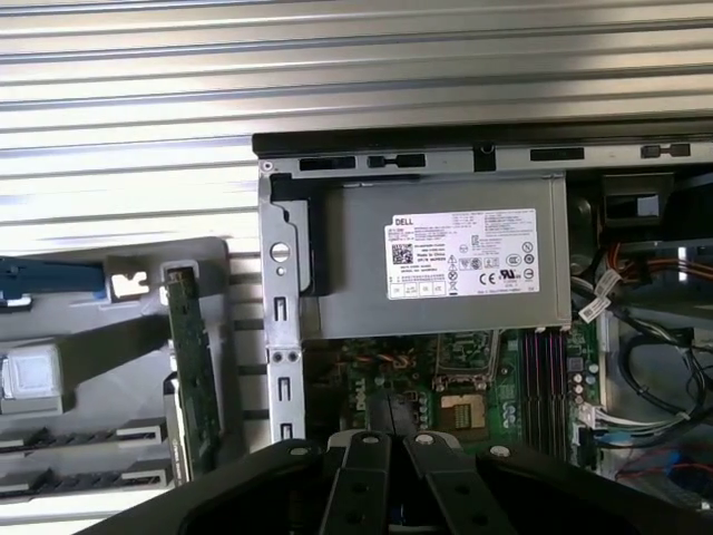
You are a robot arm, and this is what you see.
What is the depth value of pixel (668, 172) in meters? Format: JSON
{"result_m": 0.222}

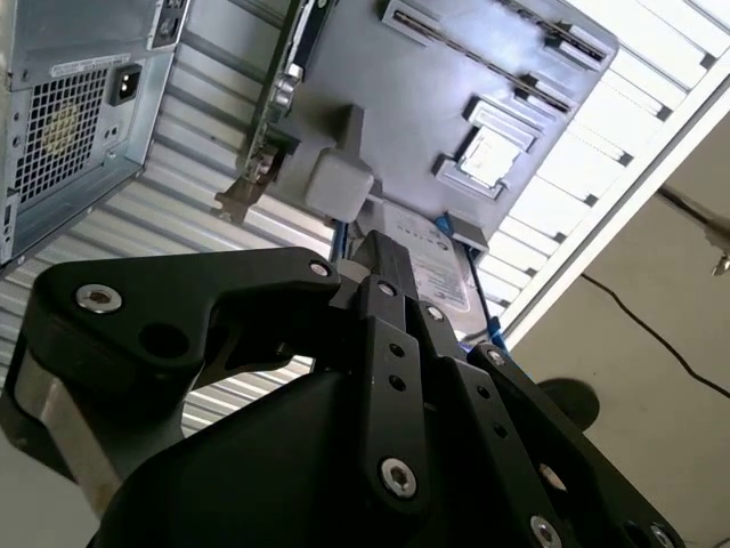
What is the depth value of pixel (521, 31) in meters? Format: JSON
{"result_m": 0.301}

